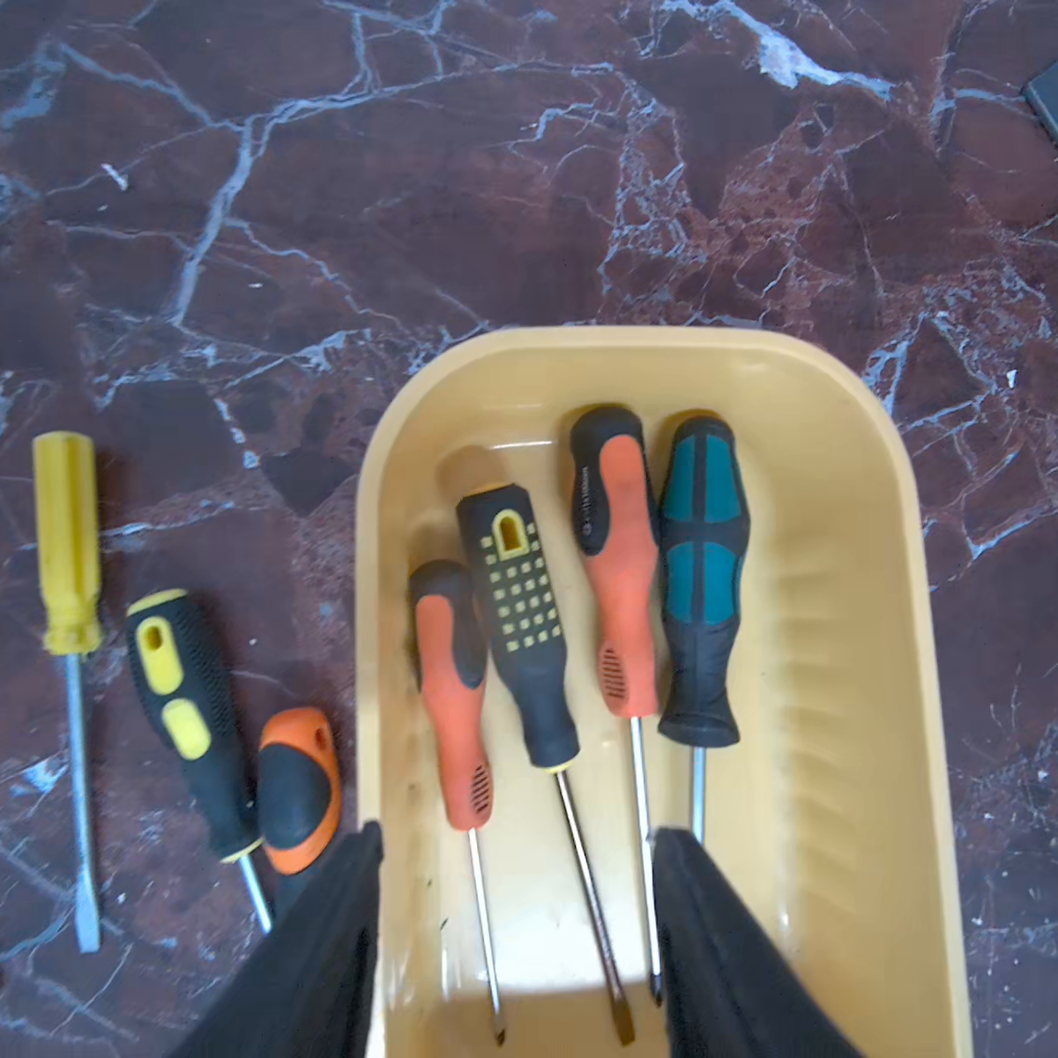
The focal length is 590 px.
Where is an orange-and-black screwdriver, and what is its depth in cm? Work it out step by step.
Position in the image: (297, 743)
Edges: (258, 813), (340, 813)
Size in pixels = 340 − 258 = 82 px
Actual size ≈ 2.5 cm
Depth = focal length × actual size ÷ size in pixels = 590 × 2.5 ÷ 82 = 18.0 cm
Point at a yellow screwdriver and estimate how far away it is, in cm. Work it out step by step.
Position in the image: (68, 523)
Edges: (62, 431), (88, 952)
Size in pixels = √((88 − 62)² + (952 − 431)²) = 522 px
Actual size ≈ 16.2 cm
Depth = focal length × actual size ÷ size in pixels = 590 × 16.2 ÷ 522 = 18.3 cm
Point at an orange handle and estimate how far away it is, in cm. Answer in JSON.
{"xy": [450, 637], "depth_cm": 19.4}
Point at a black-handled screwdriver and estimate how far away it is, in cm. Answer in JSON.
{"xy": [179, 670], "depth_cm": 18.7}
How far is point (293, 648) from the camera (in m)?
0.215
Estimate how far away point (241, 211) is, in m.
0.227
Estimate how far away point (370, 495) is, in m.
0.158
